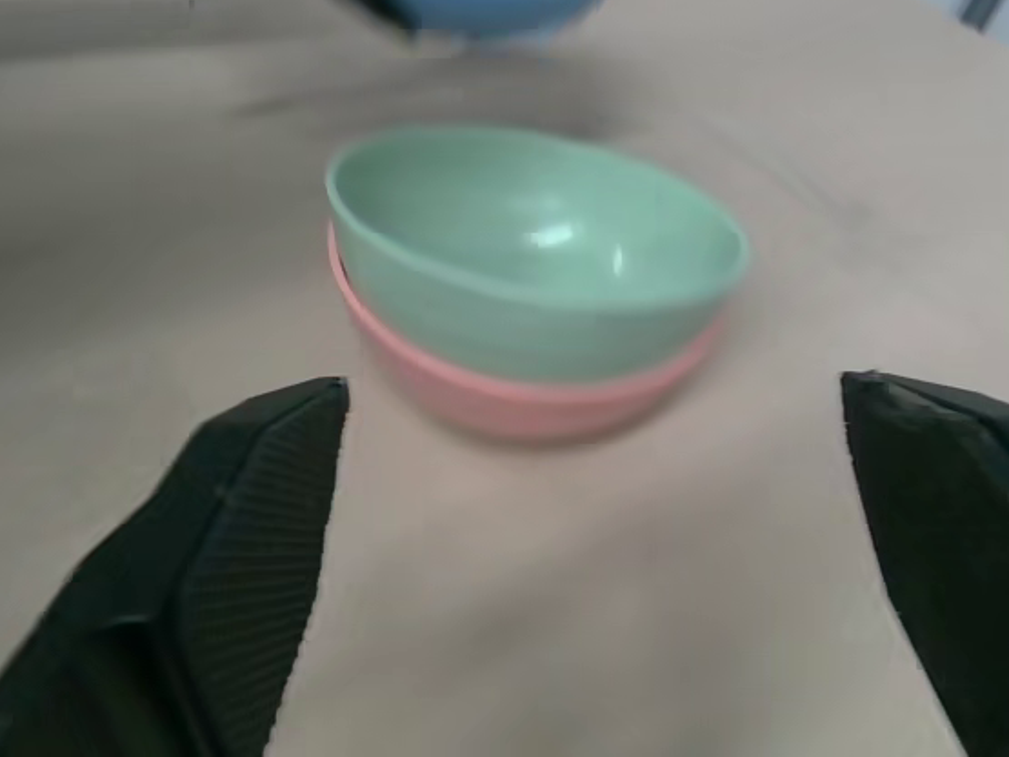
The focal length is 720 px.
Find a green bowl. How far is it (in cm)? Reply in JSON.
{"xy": [524, 255], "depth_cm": 29.8}
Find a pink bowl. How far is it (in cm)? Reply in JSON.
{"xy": [504, 410], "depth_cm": 22.1}
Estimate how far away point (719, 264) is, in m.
0.267
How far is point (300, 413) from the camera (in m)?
0.084
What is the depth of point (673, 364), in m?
0.236
